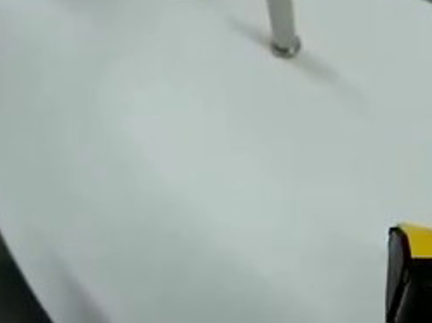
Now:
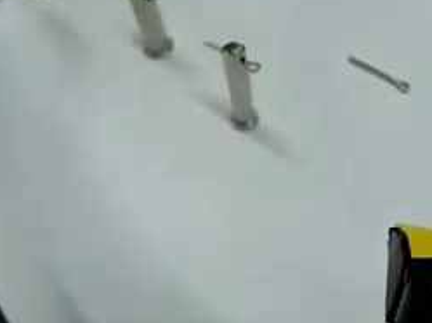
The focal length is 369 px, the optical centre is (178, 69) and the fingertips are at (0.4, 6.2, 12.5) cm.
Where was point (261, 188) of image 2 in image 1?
[309, 121]
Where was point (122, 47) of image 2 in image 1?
out of view
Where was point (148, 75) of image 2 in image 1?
[174, 7]
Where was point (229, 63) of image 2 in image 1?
out of view
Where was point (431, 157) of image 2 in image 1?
out of view
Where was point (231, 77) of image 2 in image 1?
out of view
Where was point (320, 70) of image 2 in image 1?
out of view
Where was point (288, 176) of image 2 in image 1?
[339, 106]
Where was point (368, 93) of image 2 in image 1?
[414, 17]
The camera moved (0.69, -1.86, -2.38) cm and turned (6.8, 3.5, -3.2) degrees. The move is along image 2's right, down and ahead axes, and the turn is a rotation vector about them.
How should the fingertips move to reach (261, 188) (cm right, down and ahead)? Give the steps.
Match in image 1: (309, 121)
Lens distortion: too large to triangulate
Estimated depth ≈ 20.2 cm
Right of the camera ≈ 4.8 cm
Down from the camera ≈ 6.9 cm
From the fingertips = (right, down, depth) - fingertips = (4.8, 6.9, 20.2) - (0.4, 6.2, 12.5) = (4.4, 0.7, 7.7) cm
Between the fingers? no
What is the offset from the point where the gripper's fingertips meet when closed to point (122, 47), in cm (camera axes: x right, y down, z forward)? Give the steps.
Match in image 1: out of view, so can't triangulate
Estimated depth ≈ 33.1 cm
Right of the camera = (x - centre x) * depth / focal length = (122 - 178) * 33.1 / 369 = -5.0 cm
Down from the camera = (y - centre y) * depth / focal length = (47 - 69) * 33.1 / 369 = -2.0 cm
From the fingertips = (right, down, depth) - fingertips = (-5.0, -2.0, 33.1) - (0.4, 6.2, 12.5) = (-5.4, -8.2, 20.6) cm
Between the fingers? no
